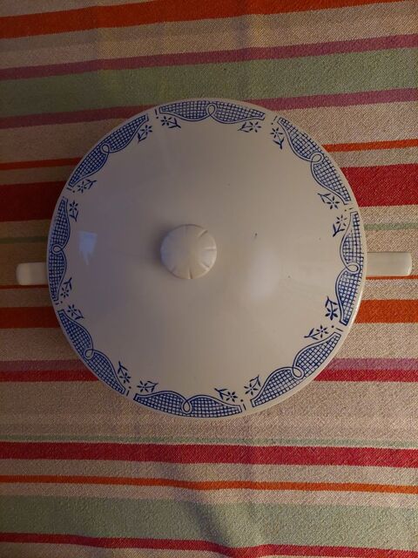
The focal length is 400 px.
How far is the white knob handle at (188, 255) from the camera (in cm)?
24.7
